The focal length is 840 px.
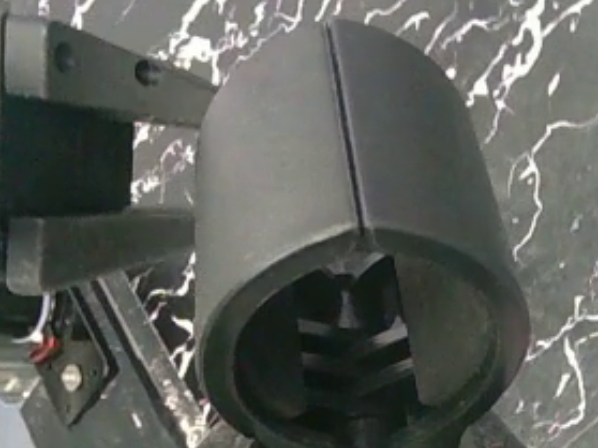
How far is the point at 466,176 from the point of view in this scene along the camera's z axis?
11.3cm

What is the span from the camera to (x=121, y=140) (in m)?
0.270

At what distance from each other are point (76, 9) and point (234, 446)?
0.613m

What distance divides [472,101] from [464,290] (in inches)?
12.69

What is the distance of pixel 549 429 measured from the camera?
37.3 cm

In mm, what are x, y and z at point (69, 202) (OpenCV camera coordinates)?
(-67, -6, 254)

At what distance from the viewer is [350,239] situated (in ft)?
0.313

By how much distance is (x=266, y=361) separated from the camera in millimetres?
121

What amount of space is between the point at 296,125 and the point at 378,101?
12mm

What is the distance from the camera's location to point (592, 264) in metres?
0.370

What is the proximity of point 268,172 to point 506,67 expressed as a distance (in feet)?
1.092

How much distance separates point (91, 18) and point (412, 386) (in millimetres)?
584

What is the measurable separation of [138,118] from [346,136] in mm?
172

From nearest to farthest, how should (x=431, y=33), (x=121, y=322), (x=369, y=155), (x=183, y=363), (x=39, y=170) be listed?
(x=369, y=155)
(x=39, y=170)
(x=431, y=33)
(x=183, y=363)
(x=121, y=322)

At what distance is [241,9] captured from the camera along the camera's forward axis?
1.798 feet

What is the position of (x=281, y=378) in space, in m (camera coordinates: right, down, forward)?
(-0.002, 0.023, 0.124)

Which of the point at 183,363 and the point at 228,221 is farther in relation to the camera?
the point at 183,363

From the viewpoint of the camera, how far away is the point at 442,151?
112mm

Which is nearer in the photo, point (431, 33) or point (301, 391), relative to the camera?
point (301, 391)

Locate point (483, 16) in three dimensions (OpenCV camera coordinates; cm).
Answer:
(9.3, -10.4, 42.7)

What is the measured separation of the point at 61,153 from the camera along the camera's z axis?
251mm

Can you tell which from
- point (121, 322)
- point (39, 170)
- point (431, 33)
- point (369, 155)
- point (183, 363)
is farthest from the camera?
point (121, 322)

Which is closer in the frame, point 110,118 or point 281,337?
point 281,337
